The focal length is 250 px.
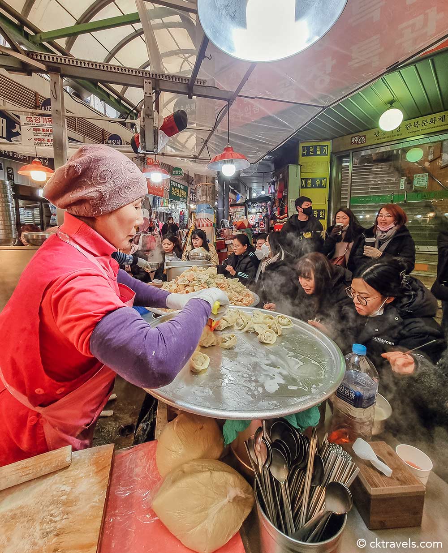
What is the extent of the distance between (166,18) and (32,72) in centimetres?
189

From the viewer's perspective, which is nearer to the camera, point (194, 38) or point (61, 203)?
point (61, 203)

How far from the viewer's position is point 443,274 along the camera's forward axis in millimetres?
3637

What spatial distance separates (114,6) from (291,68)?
718 cm

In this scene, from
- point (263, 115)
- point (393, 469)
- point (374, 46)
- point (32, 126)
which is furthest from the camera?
point (32, 126)

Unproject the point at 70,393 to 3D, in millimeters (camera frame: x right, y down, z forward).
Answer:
(-796, 609, 1314)

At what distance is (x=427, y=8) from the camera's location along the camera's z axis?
2.23 metres

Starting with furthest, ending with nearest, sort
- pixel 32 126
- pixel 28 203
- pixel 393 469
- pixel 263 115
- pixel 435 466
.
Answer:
pixel 28 203
pixel 32 126
pixel 263 115
pixel 435 466
pixel 393 469

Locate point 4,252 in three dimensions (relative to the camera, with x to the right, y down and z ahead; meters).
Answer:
(-3.02, -0.33, 3.49)

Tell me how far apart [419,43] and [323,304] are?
109 inches

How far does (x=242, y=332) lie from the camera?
2199 millimetres

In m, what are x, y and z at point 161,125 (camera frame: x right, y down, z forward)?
(-1.01, -2.47, 4.14)

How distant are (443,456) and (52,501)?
8.77 feet

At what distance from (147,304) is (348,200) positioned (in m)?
8.79

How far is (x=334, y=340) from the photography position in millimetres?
2641

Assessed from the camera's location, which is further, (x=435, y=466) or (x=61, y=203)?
(x=435, y=466)

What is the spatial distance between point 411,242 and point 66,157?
5.13 meters

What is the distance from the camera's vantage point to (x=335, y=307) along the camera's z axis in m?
2.94

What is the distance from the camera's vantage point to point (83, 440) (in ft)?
4.98

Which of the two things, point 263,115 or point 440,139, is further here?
point 440,139

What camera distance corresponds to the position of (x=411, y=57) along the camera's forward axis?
8.73 feet

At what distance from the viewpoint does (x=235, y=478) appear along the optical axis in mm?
1175

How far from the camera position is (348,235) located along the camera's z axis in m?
4.77
